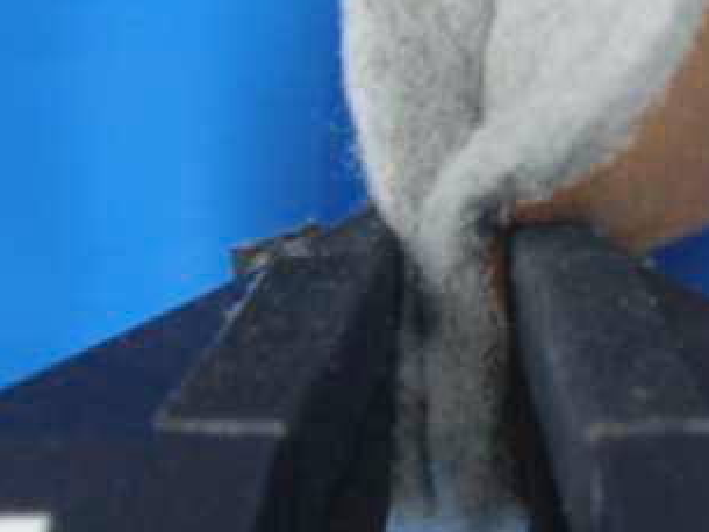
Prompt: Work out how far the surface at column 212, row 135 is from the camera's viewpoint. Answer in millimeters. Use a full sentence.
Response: The surface at column 212, row 135 is at a depth of 183 mm.

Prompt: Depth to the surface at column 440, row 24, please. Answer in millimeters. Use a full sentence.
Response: The camera is separated from the surface at column 440, row 24 by 152 mm.

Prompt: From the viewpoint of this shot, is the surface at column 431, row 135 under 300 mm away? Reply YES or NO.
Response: YES

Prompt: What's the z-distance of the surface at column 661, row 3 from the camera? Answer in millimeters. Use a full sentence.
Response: The surface at column 661, row 3 appears at a camera distance of 142 mm.

